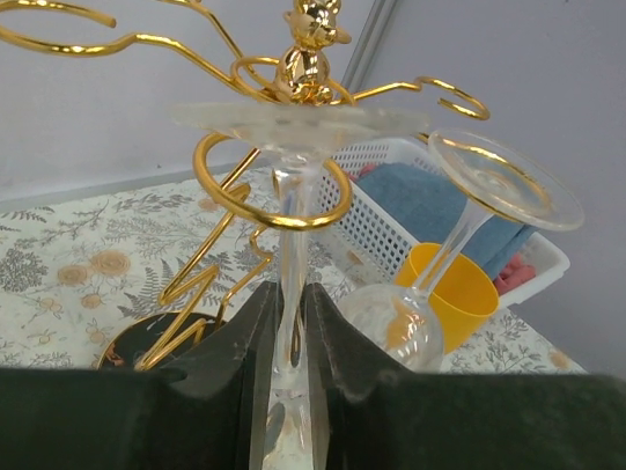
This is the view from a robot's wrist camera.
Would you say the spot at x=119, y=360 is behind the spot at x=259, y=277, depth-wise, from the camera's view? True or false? False.
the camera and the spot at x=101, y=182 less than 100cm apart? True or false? True.
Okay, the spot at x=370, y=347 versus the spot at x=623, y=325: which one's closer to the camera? The spot at x=370, y=347 is nearer.
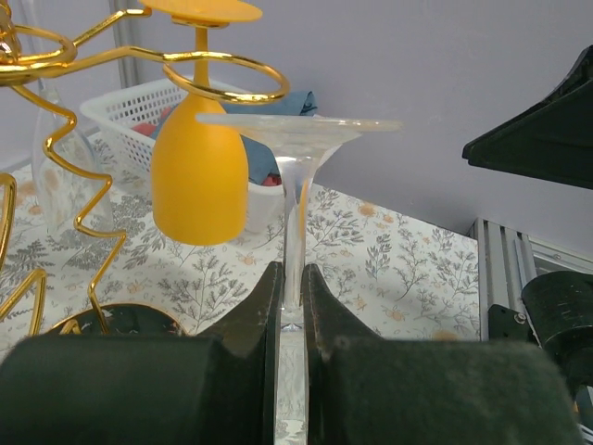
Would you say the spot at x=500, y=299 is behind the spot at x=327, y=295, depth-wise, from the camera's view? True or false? True.
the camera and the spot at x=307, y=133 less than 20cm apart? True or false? True.
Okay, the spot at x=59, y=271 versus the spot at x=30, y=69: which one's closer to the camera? The spot at x=30, y=69 is nearer.
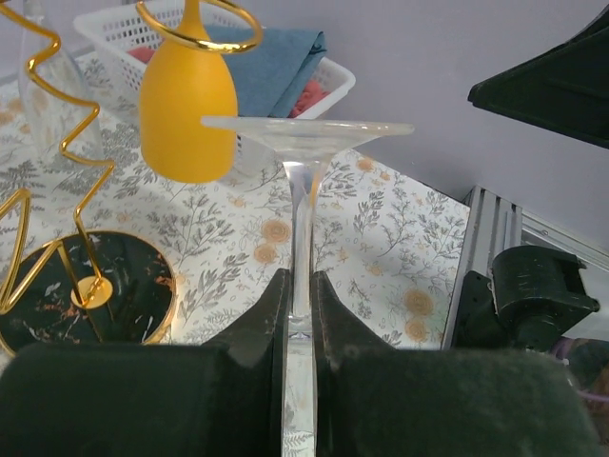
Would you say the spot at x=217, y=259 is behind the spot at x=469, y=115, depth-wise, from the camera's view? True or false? False.
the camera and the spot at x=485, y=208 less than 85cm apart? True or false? True.
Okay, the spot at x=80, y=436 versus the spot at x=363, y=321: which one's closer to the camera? The spot at x=80, y=436 is nearer.
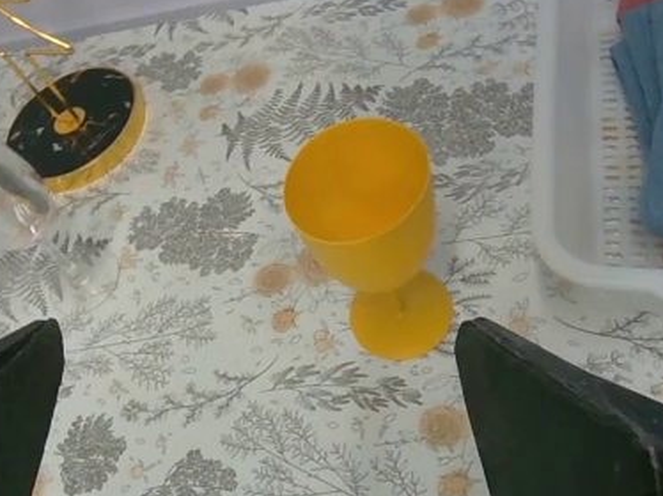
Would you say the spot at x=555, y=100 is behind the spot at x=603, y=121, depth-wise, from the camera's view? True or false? False.
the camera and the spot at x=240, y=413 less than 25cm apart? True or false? False.
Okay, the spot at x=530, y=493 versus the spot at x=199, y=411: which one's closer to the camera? The spot at x=530, y=493 is nearer.
